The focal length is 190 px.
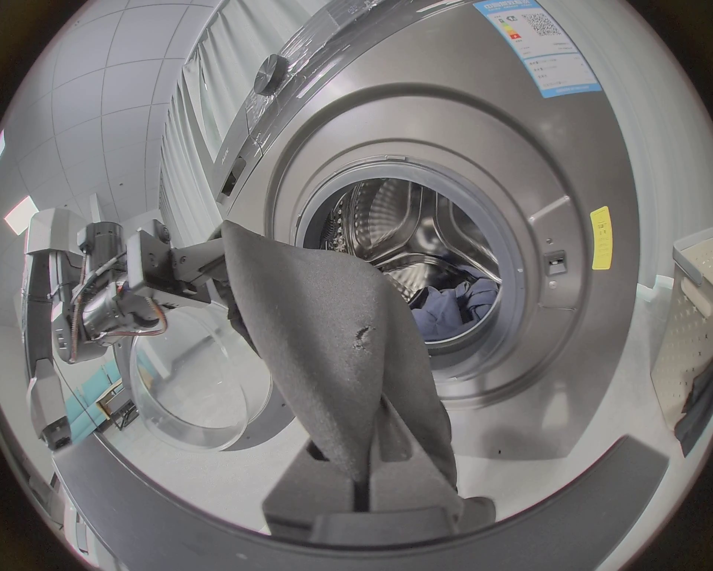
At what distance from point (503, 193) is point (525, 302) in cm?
10.6

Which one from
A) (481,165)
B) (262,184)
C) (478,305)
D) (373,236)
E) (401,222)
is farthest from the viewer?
(373,236)

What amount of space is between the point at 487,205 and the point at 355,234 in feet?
1.505

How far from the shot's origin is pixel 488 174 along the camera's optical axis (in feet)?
0.431

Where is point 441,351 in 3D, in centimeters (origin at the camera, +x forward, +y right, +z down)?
(30.8, 14.7, 11.5)

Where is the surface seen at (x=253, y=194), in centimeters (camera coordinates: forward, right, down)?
(28.3, -17.4, -15.2)

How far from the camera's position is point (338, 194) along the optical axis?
0.735ft

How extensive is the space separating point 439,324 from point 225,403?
46.0 cm

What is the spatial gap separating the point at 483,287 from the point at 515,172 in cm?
34.0

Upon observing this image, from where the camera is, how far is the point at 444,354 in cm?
30.0

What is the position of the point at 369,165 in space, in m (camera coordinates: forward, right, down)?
(0.176, 0.013, -0.120)

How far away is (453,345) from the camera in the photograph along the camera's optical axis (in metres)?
0.292

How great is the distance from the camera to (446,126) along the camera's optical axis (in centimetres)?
12.8

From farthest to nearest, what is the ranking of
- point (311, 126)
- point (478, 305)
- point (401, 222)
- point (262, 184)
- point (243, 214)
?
1. point (401, 222)
2. point (478, 305)
3. point (243, 214)
4. point (262, 184)
5. point (311, 126)

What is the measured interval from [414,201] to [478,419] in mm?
469

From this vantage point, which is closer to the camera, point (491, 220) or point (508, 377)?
point (491, 220)

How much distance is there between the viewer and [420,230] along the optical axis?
45.5cm

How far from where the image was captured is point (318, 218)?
0.859 ft

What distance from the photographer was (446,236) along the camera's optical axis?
0.423 metres

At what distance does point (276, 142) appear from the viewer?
0.687ft

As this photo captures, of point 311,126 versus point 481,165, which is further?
point 311,126

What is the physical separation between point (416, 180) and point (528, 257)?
12.5cm

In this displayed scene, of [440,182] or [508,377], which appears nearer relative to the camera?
[440,182]
